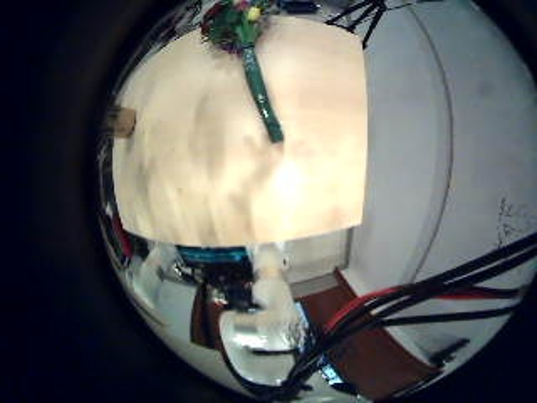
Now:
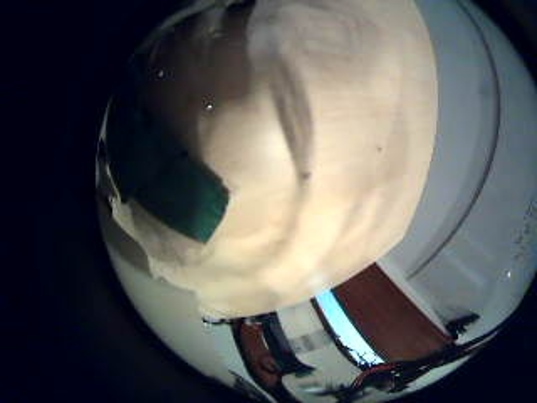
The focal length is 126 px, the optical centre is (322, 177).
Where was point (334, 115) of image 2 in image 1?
[312, 131]
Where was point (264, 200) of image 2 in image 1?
[291, 146]
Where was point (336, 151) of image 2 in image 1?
[311, 140]
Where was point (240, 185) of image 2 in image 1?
[287, 140]
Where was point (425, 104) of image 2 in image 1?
[354, 134]
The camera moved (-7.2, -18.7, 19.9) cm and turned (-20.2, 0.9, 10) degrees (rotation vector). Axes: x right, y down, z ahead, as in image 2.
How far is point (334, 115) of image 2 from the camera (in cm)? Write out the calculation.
Same point in image 1: (312, 131)
Lens distortion: small
Corrected for the turn = (312, 131) rotated by (20.2, -0.9, -10) degrees = (293, 74)
Shift in x = 293 - 334 = -41 px
Pixels from centre = 293 - 322 = -29 px
Depth = (focal length * move right - pixels from centre * move ahead) / shift = (126 * (-7.2) - (-29) * 19.9) / (-41) = (-907.2 - (-577.1)) / (-41) = -330.1 / (-41) = 8.1 cm
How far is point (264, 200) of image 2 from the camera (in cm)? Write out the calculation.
Same point in image 1: (291, 146)
Lens distortion: small
Corrected for the turn = (291, 146) rotated by (20.2, -0.9, -10) degrees = (274, 100)
Shift in y = 100 - 200 = -100 px
Pixels from centre = 100 - 177 = -77 px
Depth = (focal length * move down - pixels from centre * move ahead) / shift = (126 * (-18.7) - (-77) * 19.9) / (-100) = (-2356.2 - (-1532.3)) / (-100) = -823.9 / (-100) = 8.2 cm
